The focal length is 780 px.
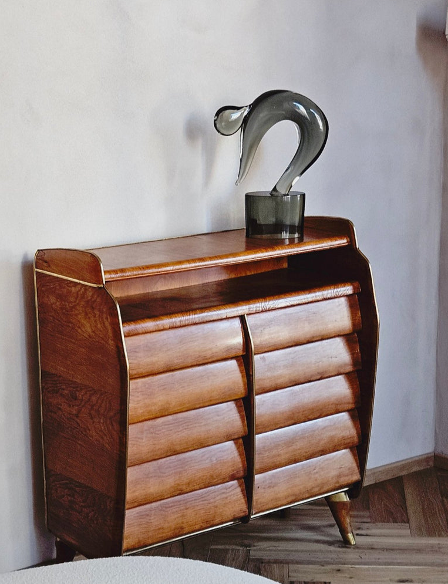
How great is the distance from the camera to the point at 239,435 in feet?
6.90

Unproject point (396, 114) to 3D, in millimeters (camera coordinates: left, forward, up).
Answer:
(-616, 2774, 634)

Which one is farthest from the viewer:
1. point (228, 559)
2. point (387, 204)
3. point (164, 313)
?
point (387, 204)

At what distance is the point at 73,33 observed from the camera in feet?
6.86

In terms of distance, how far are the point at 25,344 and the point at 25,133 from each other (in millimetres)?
574

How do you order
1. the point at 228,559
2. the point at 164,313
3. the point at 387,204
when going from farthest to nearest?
the point at 387,204 → the point at 228,559 → the point at 164,313

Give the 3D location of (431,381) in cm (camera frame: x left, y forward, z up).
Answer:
(-81, 306, -35)

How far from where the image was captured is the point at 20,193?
2078 millimetres

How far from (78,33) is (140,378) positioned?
95 centimetres

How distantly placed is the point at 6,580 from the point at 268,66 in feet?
5.88

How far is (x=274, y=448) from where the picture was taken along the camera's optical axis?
219cm

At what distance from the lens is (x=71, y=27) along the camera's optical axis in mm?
2085

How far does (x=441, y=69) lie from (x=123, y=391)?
5.90 feet

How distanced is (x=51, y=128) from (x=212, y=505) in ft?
3.63

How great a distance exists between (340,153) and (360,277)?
0.57 m

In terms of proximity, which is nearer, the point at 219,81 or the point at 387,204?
the point at 219,81

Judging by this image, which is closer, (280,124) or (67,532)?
(67,532)

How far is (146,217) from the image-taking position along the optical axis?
2316 millimetres

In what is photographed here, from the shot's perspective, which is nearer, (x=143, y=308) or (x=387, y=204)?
(x=143, y=308)

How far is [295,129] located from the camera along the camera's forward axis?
2572 mm

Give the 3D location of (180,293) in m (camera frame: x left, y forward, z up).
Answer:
(0.13, 2.25, 0.00)

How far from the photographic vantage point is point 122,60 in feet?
7.18

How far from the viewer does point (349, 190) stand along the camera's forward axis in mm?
2725
